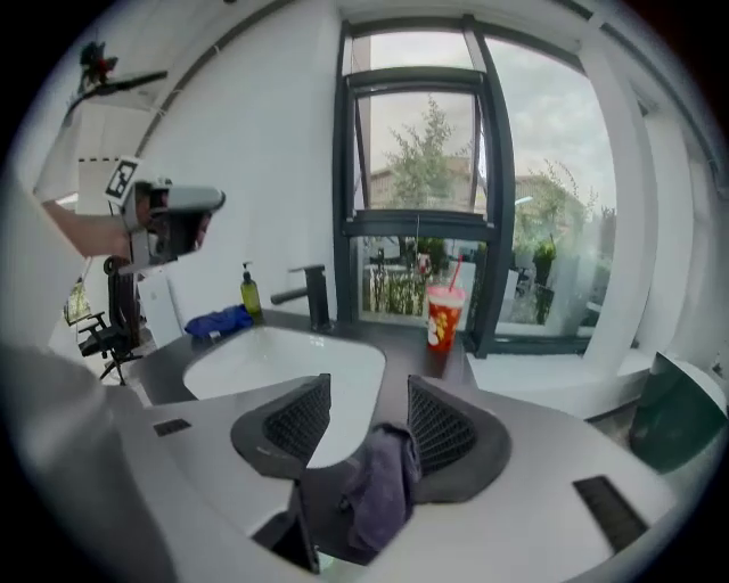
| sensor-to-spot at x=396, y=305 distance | 110.4 cm. |
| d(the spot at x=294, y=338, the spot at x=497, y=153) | 107.5 cm. |
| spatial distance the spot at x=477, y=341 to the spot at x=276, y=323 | 93.8 cm. |
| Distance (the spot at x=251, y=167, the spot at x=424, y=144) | 81.8 cm. |
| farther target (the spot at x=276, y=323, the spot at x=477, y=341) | The spot at x=477, y=341. |
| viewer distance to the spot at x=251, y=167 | 57.1 cm. |
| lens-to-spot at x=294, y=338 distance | 45.6 cm. |
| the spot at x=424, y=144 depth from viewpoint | 67.0 cm. |
